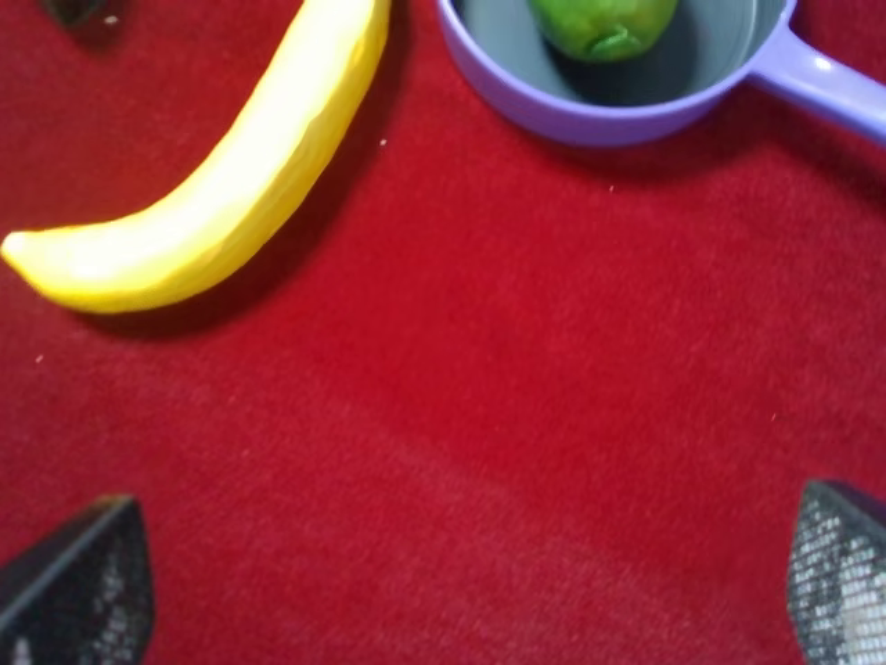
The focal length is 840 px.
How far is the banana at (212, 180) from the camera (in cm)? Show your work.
Actual span: about 16.4 cm
Edges: (58, 303), (384, 45)
Span in pixels = sqrt((384 - 58)^2 + (303 - 45)^2) = 416 px
Depth = focal length * actual span / span in pixels = 840 * 16.4 / 416 = 33.1 cm
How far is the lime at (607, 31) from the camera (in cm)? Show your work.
Actual span: about 4.7 cm
Edges: (540, 31), (663, 31)
Span in pixels = 663 - 540 = 123 px
Depth = focal length * actual span / span in pixels = 840 * 4.7 / 123 = 32.1 cm
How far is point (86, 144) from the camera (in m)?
0.354
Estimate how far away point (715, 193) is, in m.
0.355
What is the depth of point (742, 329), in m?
0.345
